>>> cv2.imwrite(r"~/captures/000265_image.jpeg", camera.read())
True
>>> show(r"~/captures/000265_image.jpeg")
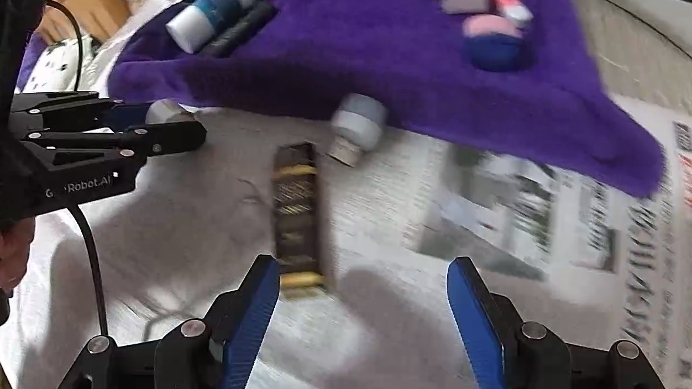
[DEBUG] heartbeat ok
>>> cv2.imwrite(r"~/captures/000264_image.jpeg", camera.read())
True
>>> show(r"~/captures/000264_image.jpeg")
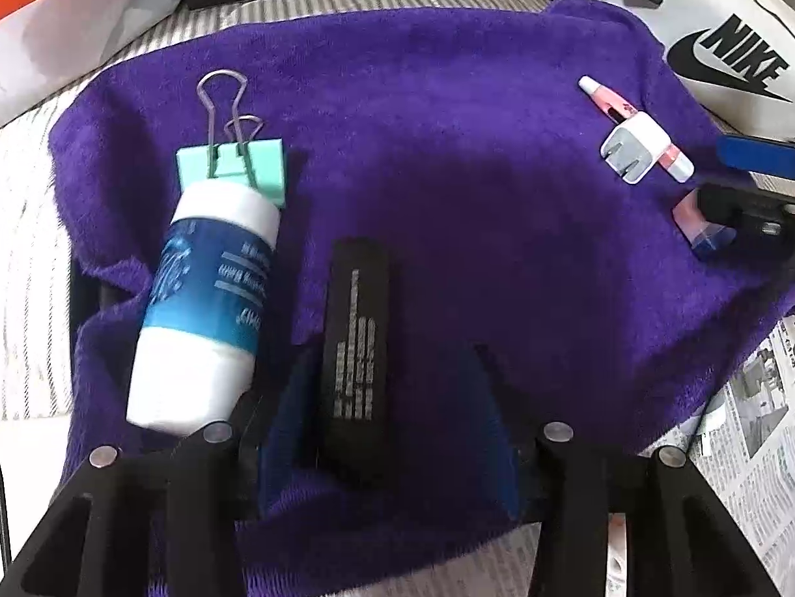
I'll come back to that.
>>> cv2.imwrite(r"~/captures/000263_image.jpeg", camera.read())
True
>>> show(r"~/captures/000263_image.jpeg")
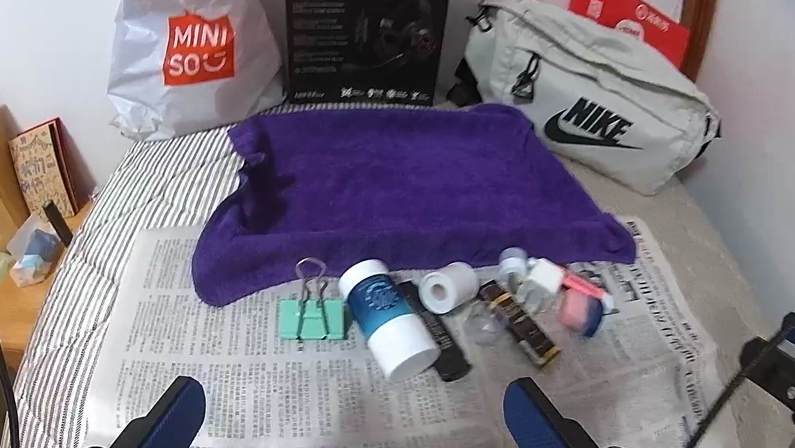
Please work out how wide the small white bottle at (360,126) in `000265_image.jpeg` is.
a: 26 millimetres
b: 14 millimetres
a: 26 millimetres
